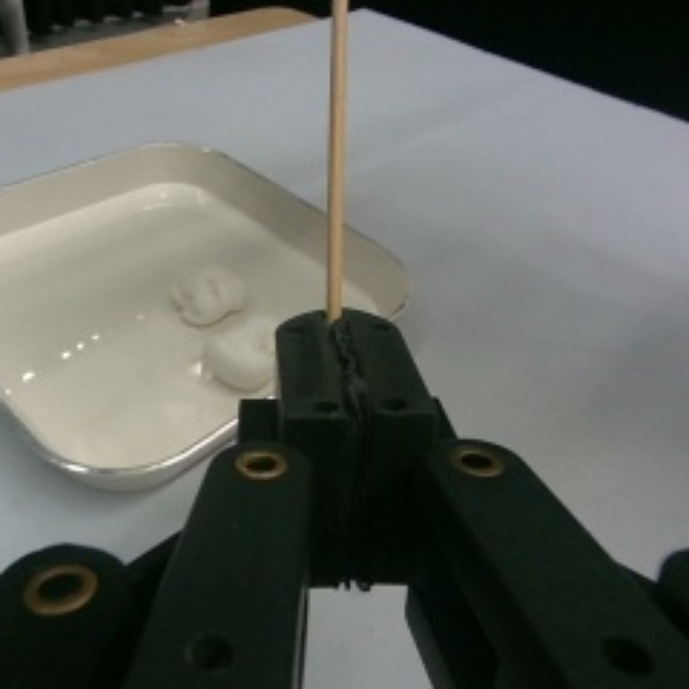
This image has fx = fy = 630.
Using clock directions with 12 straight ahead, is the glossy cream rectangular tray at x=38, y=265 nearer 9 o'clock or 3 o'clock for someone behind the camera facing the same way?
9 o'clock.
Nudging the white marshmallow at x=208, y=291 so it sits further from the image's vertical centre line means moving it which way, right or left?
Left.
Before grasping, the arm should get the white marshmallow into the image centre. Should the camera yaw left or right?
Left.
